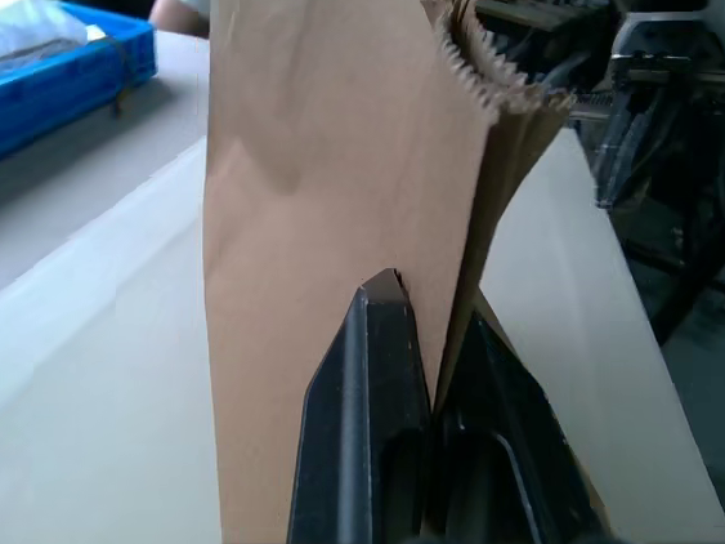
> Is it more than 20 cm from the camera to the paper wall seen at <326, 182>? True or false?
false
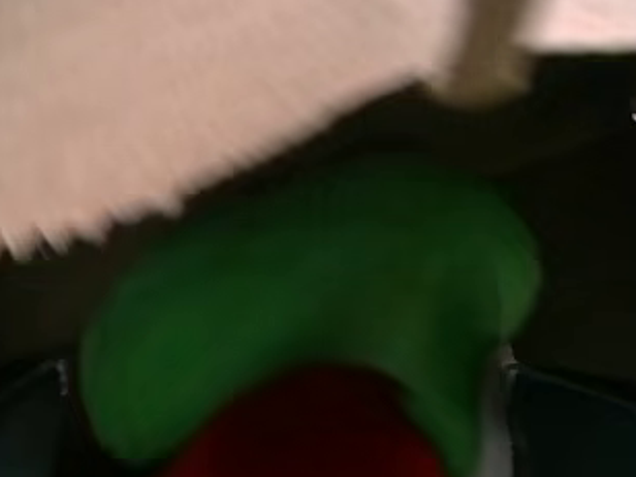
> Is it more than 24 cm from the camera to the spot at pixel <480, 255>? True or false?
false
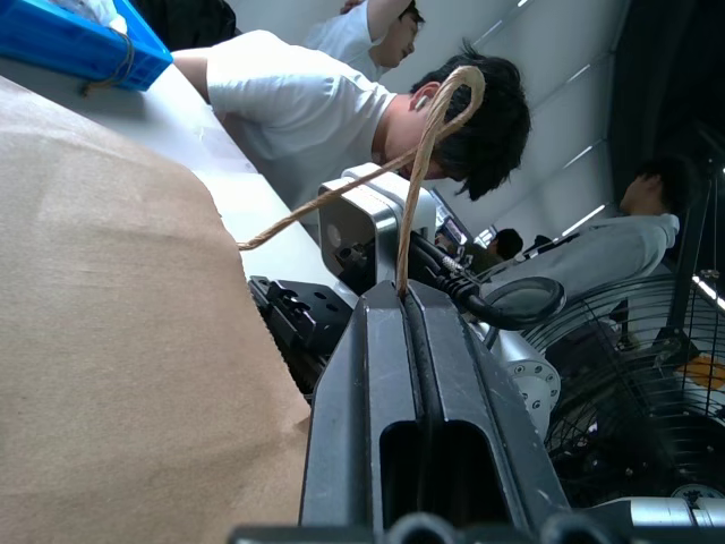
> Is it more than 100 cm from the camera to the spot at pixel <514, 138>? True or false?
false
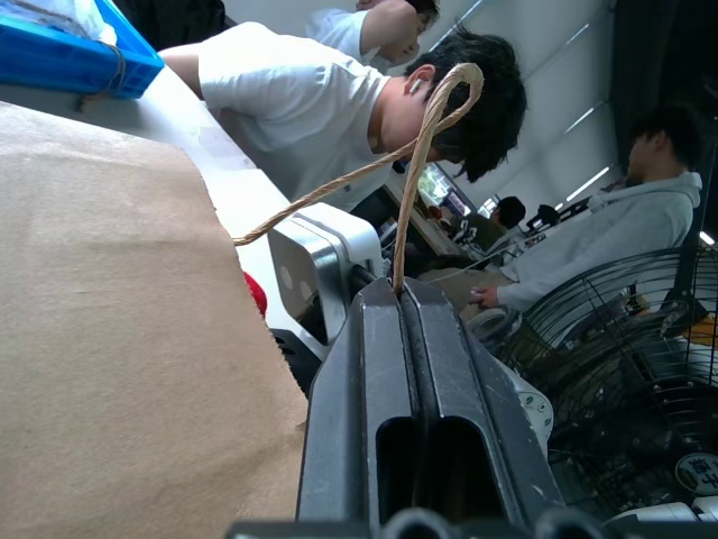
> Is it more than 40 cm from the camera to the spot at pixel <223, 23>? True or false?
true
